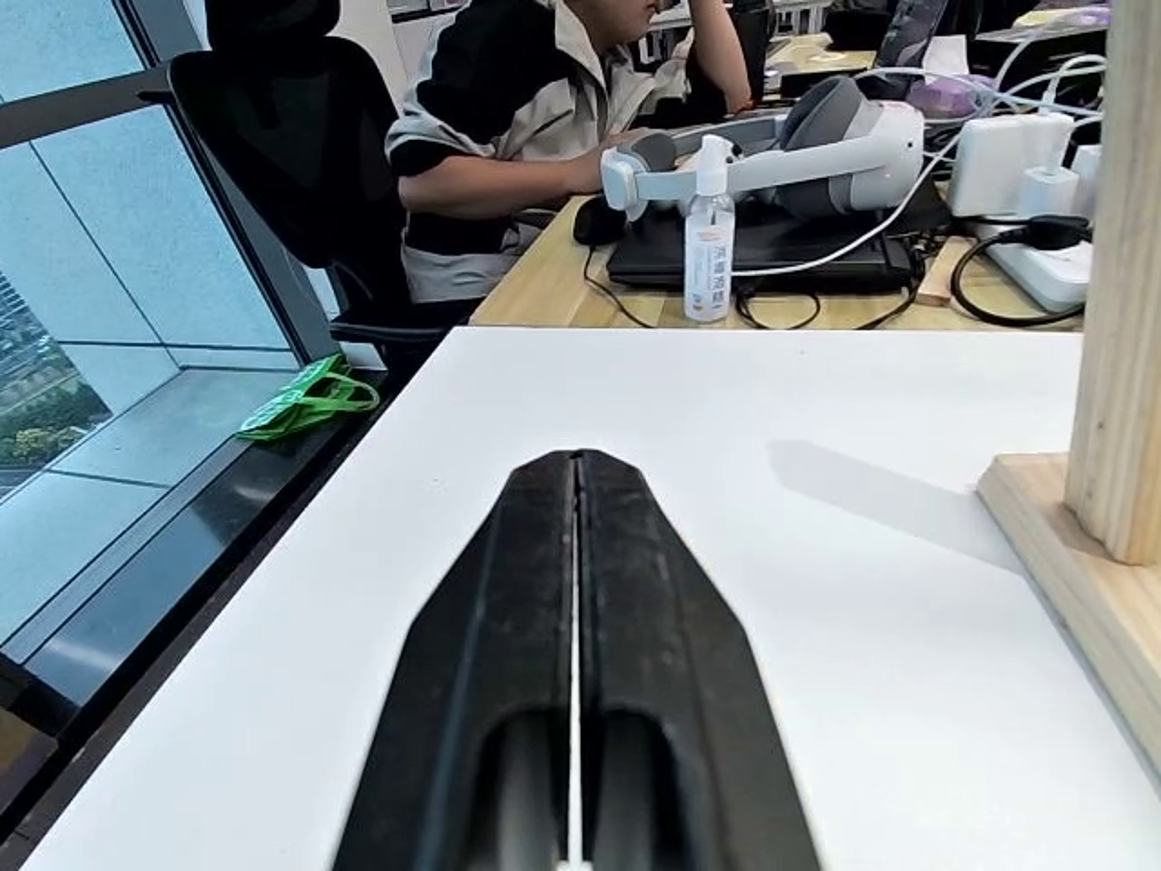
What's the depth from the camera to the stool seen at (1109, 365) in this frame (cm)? 19.3
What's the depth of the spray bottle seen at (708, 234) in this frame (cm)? 43.4
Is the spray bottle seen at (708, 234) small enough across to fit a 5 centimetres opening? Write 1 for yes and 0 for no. 1
